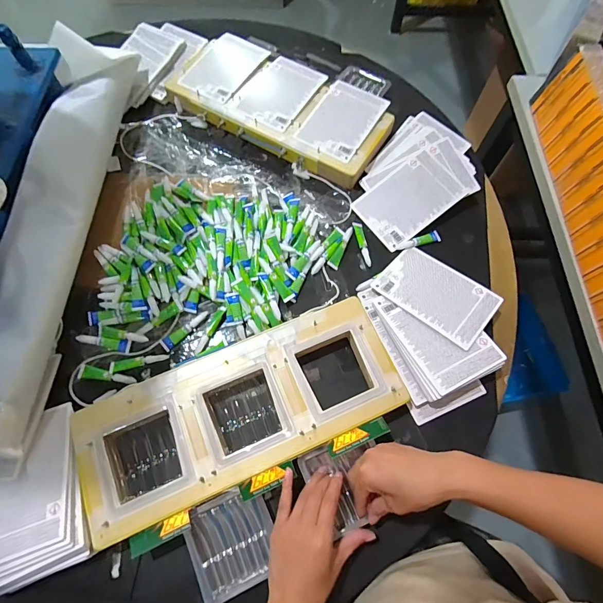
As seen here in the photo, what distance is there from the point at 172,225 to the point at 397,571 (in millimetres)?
566

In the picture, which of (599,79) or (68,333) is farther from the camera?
(599,79)

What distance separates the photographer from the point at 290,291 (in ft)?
1.835

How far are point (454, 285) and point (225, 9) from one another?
7.576ft

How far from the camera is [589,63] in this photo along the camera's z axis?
2.012 ft

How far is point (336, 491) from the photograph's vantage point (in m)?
0.413

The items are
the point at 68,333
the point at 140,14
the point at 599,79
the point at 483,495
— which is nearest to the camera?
the point at 483,495

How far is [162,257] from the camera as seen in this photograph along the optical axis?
558 millimetres

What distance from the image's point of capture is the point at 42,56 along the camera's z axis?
0.556 m

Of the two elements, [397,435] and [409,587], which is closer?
[409,587]

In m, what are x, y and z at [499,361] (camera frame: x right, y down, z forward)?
(0.278, 0.085, 0.494)

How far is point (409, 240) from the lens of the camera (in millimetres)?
599

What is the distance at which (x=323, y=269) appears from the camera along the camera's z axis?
581 mm

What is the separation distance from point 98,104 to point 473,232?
0.668 m

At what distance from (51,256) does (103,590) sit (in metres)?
0.436

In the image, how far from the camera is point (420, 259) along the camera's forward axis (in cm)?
58.5

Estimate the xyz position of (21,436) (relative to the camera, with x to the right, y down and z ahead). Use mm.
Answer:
(-356, 171, 449)

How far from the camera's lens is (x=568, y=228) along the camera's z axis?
2.012ft

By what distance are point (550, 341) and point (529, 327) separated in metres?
0.081

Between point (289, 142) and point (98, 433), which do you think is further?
point (289, 142)

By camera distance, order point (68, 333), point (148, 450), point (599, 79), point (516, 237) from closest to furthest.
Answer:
point (148, 450) → point (68, 333) → point (599, 79) → point (516, 237)

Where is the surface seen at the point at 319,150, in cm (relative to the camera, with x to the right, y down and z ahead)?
(3.3, -27.0, 62.9)

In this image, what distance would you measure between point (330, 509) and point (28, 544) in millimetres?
344
